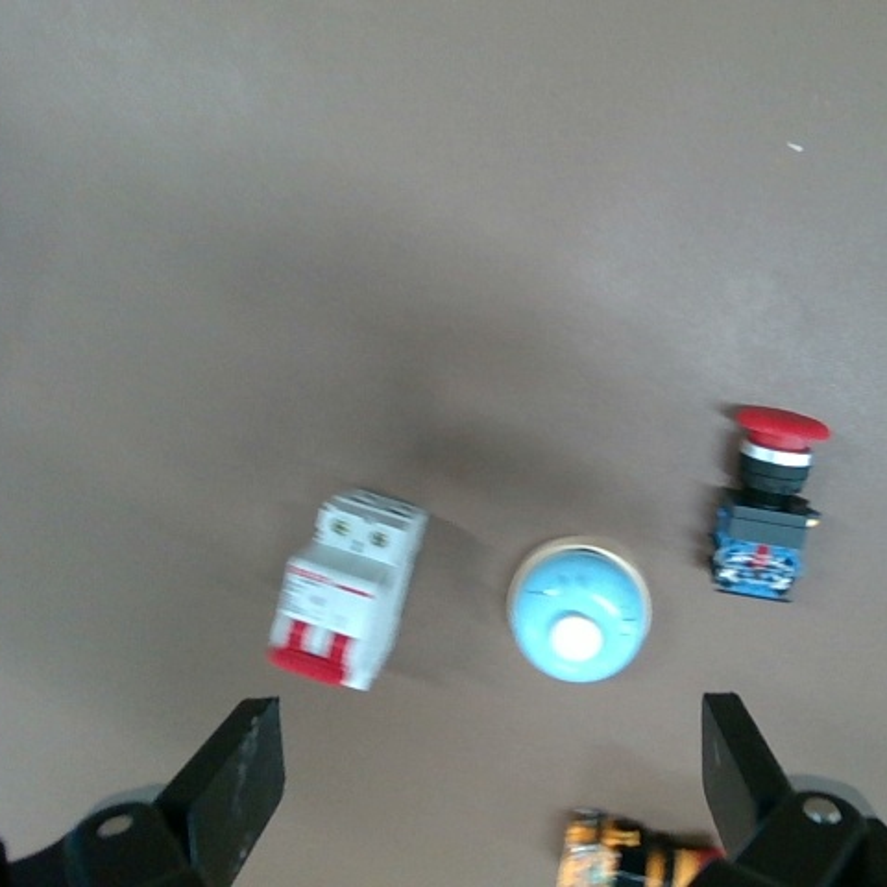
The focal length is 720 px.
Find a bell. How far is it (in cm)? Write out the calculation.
Location: (577, 610)
Endpoints: (547, 673), (608, 550)
Size in pixels = sqrt((608 - 547)^2 + (673 - 550)^2) = 137 px
Physical size ≈ 6.0 cm
Depth = focal length * physical size / size in pixels = 720 * 6.0 / 137 = 31.5 cm
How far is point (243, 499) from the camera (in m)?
0.34
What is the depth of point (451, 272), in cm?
31.9
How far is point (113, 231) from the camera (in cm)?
33.0
